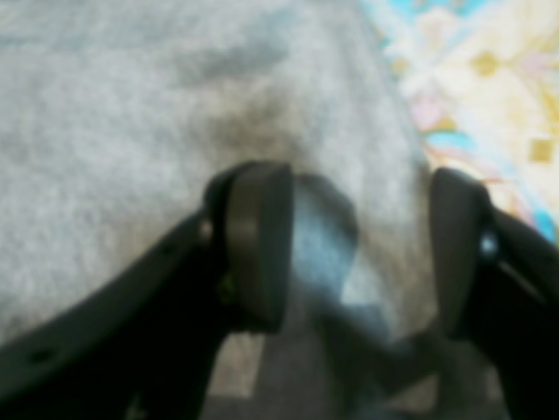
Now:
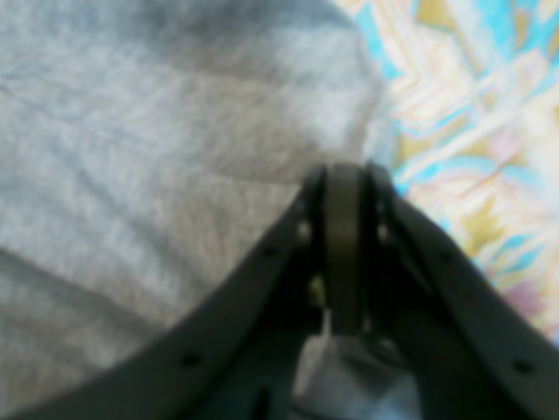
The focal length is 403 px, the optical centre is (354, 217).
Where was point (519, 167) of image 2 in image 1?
[446, 132]
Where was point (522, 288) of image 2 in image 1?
hidden
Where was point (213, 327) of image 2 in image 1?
on the gripper
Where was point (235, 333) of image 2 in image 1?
on the gripper
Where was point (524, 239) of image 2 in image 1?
hidden
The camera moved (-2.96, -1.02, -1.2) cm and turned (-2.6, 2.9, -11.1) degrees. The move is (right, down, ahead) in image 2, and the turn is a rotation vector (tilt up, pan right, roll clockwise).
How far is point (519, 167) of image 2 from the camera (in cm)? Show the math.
In image 1: (446, 132)
Lens distortion: small
Without the rotation = (446, 132) rotated by (2.6, -2.9, 11.1) degrees = (442, 131)
Disparity in x = 442 − 519 = -77 px
Pixels from centre = 442 − 354 = 88 px
Depth = (focal length × move right − pixels from centre × move ahead) ÷ disparity = (403 × (-2.96) − 88 × (-1.2)) ÷ (-77) = (-1192.88 − (-105.6)) ÷ (-77) = -1087.28 ÷ (-77) = 14.1 cm
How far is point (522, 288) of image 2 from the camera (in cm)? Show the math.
In image 1: hidden, so can't triangulate
Depth ≈ 14.4 cm
